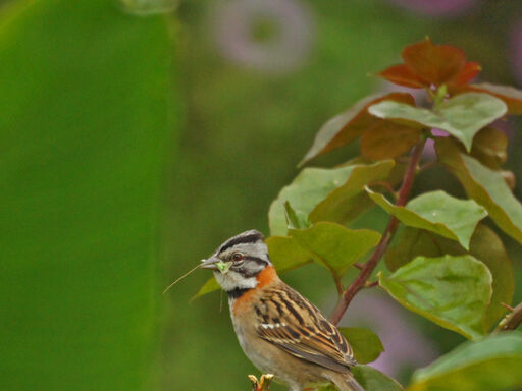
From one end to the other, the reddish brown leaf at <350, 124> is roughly 7 centimetres.
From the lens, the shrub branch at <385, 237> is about 76 centimetres away.
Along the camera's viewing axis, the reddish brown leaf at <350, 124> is 79 centimetres out.
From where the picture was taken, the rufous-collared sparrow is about 99 centimetres away.
